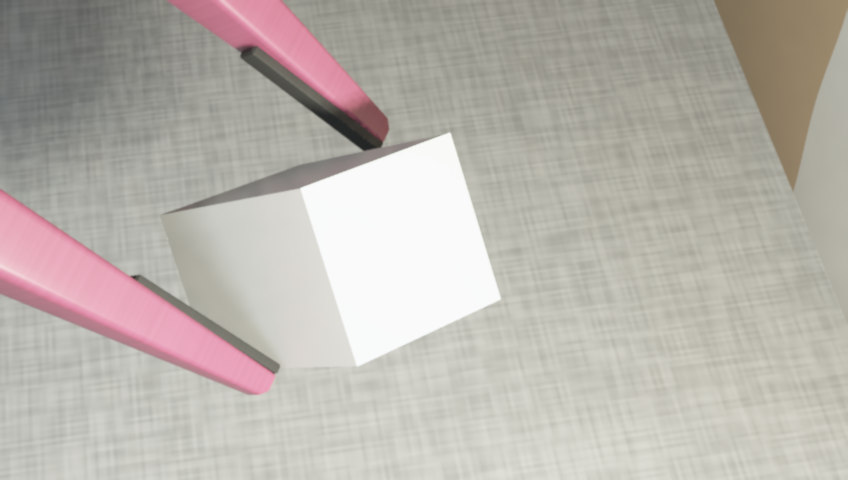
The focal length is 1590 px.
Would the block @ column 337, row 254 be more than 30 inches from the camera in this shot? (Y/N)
N

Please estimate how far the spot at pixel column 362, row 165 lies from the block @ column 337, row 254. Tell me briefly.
Straight line: 0.8 inches.

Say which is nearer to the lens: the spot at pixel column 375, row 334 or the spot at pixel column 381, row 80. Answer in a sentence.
The nearer one is the spot at pixel column 375, row 334.

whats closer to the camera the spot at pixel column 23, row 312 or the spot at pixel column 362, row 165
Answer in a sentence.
The nearer one is the spot at pixel column 362, row 165.

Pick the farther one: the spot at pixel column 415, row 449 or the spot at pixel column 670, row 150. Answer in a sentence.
The more distant is the spot at pixel column 670, row 150.

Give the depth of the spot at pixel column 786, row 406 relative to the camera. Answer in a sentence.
The depth is 23.0 inches.

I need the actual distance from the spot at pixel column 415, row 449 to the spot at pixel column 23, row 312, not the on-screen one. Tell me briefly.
6.3 inches

